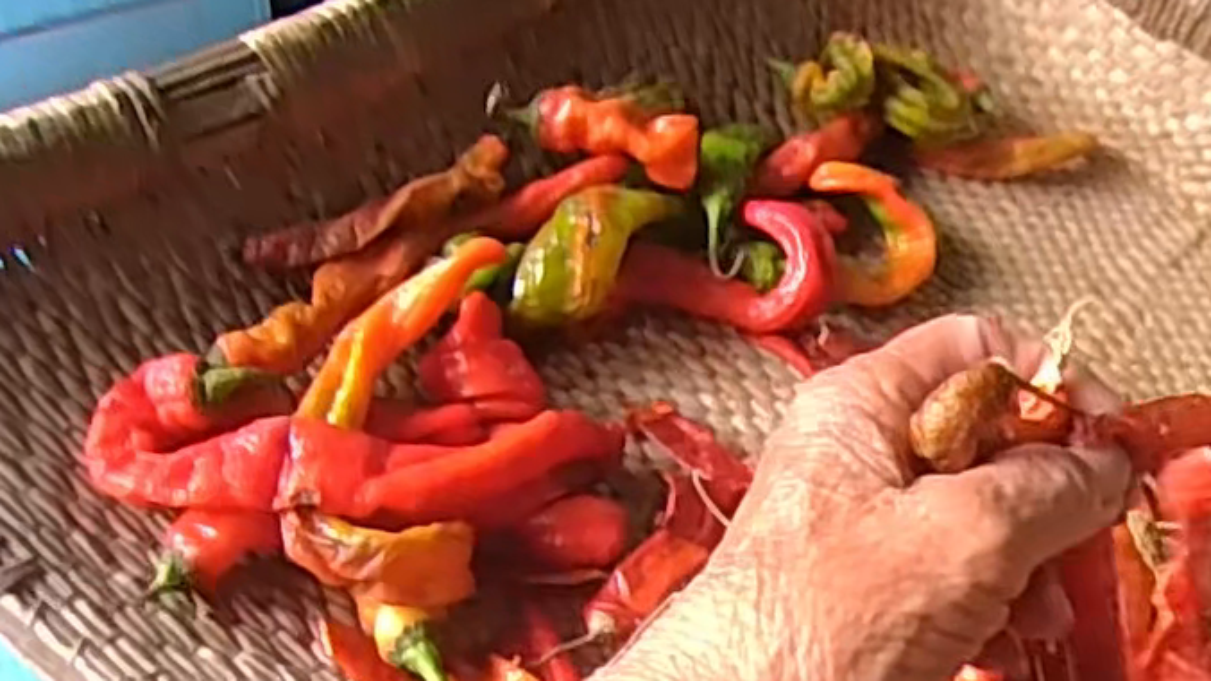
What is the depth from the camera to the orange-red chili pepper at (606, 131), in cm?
50.1
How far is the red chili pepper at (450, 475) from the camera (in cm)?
40.1
